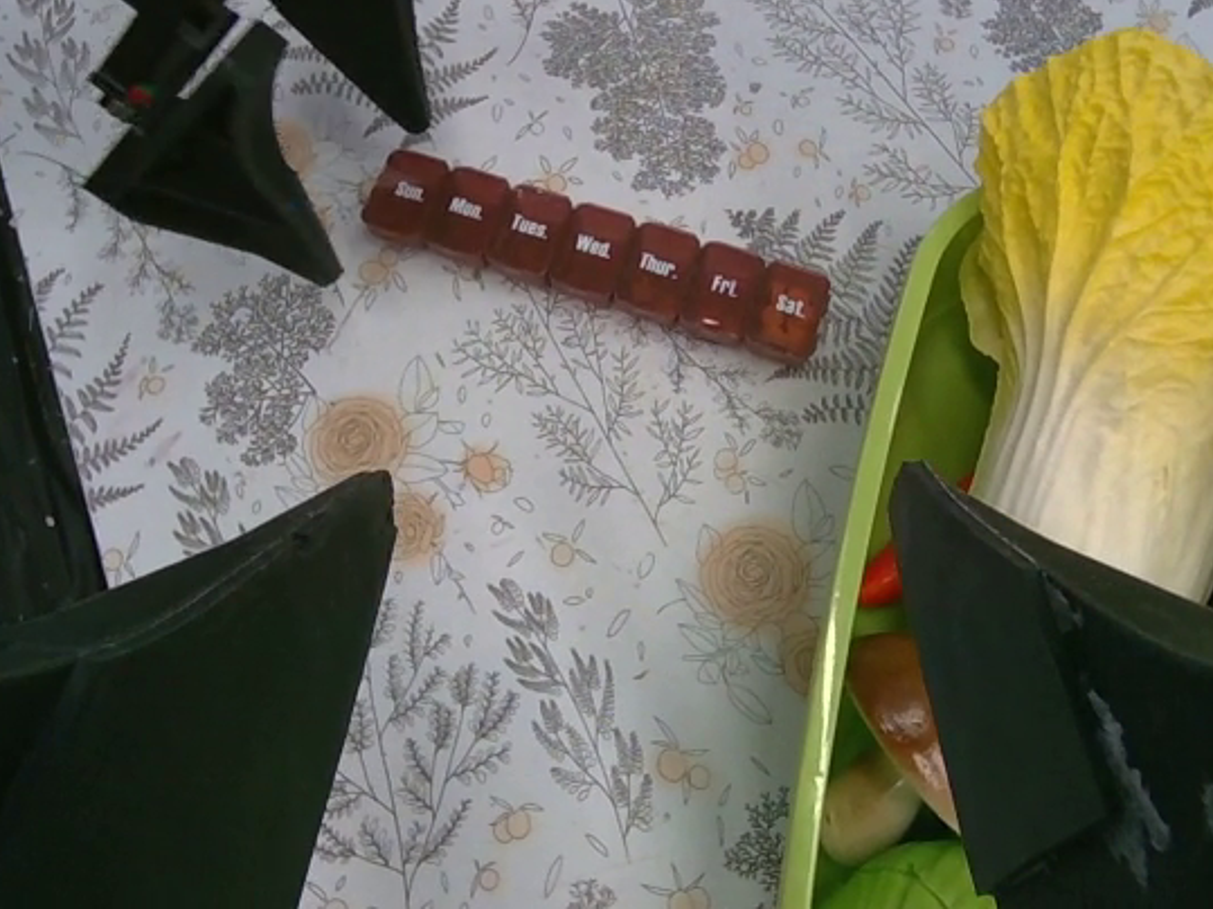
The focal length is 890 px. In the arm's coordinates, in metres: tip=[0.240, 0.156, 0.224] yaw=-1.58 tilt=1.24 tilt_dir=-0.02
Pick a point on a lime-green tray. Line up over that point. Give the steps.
Lime-green tray: pixel (937, 385)
Where the gripper would land: (627, 618)
Offset right in the picture ≈ 0.124 m
Offset up in the picture ≈ 0.090 m
Picture right, in the arm's axes = (cos(yaw), sin(yaw)) = (cos(-1.58), sin(-1.58)) = (-0.009, -1.000)
Picture up, in the arm's axes = (-sin(yaw), cos(yaw)) = (1.000, -0.009)
Move = offset right × picture right + offset up × picture up = 0.124 × (-0.009, -1.000) + 0.090 × (1.000, -0.009) = (0.089, -0.125) m
Goal = tip + move = (0.240, 0.156) + (0.089, -0.125) = (0.329, 0.031) m
Distance to move = √(0.089² + (-0.125)²) = 0.153 m
Already lined up (within 0.02 m)? 0.153 ≥ 0.02, so no
